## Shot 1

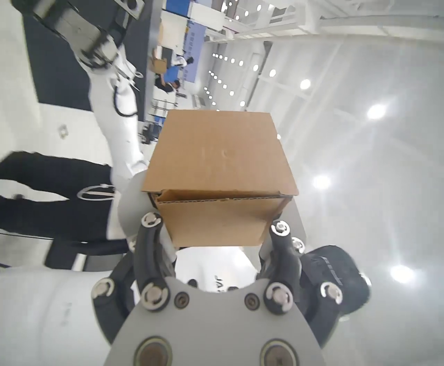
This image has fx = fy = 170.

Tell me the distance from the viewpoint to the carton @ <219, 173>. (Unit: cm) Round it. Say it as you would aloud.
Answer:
nine centimetres
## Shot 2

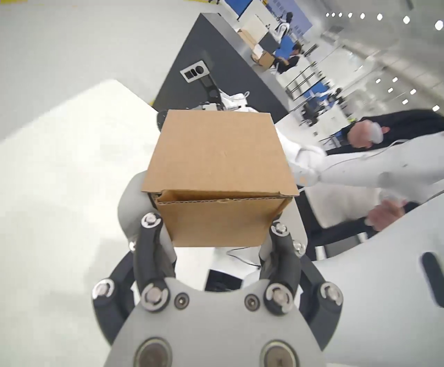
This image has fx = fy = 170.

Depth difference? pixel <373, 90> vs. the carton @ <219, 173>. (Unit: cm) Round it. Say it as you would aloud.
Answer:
four hundred forty-three centimetres
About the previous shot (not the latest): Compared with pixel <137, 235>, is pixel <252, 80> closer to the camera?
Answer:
no
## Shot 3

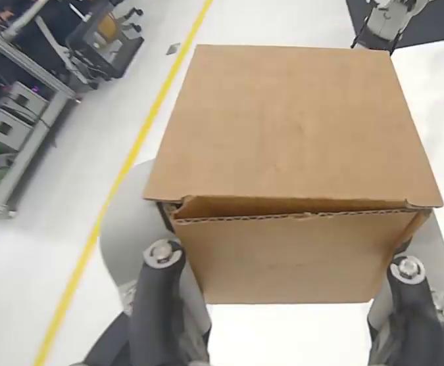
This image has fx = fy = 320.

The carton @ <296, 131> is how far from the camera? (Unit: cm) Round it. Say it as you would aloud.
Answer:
ten centimetres
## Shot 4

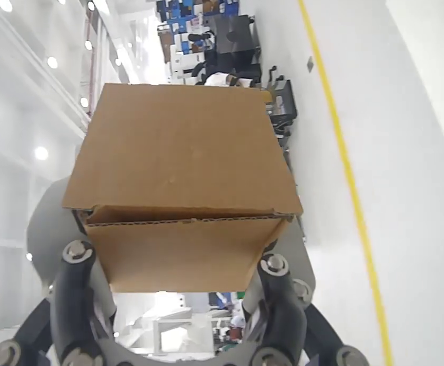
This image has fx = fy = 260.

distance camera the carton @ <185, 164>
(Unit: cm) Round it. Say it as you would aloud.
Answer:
ten centimetres
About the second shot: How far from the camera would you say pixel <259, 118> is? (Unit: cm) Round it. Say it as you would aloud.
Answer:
thirteen centimetres
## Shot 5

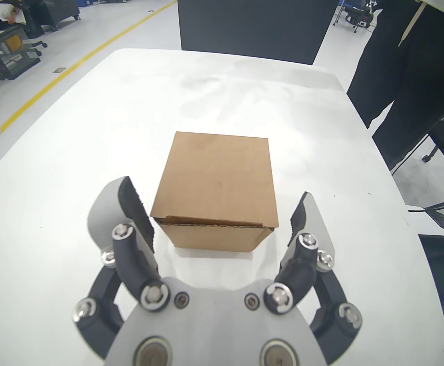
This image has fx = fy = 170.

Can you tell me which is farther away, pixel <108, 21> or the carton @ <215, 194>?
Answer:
pixel <108, 21>
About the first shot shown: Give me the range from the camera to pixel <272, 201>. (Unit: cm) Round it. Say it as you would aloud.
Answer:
nine centimetres
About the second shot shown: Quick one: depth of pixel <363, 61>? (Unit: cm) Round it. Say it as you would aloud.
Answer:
four hundred sixty-nine centimetres
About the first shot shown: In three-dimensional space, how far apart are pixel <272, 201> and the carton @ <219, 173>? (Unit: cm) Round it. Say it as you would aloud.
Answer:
three centimetres
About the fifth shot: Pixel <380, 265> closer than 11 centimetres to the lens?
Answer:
no
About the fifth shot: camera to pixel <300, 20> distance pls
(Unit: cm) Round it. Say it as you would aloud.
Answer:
seventy-two centimetres
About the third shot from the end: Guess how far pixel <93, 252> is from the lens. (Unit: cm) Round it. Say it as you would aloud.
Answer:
one hundred ninety-nine centimetres
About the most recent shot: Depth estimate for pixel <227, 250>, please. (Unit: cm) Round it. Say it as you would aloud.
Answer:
seventeen centimetres
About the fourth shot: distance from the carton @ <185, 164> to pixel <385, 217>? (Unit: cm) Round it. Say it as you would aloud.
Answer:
one hundred ninety-three centimetres
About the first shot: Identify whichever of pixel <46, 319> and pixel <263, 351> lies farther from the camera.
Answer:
pixel <46, 319>
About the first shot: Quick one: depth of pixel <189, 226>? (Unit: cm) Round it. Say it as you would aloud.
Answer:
eleven centimetres
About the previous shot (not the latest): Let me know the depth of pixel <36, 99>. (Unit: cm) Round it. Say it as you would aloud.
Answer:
six hundred centimetres
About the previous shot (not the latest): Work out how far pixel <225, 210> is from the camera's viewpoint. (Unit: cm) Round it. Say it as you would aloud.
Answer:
nine centimetres
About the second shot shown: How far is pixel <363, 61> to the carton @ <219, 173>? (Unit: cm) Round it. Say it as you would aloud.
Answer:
seven hundred fifty-five centimetres
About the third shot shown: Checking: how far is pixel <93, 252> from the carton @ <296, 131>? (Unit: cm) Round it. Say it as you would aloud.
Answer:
two hundred eight centimetres
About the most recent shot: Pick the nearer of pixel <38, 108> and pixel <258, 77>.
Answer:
pixel <258, 77>
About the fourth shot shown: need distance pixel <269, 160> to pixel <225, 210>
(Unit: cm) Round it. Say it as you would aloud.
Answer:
three centimetres
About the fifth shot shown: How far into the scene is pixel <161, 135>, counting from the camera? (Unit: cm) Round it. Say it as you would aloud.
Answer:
twenty-six centimetres
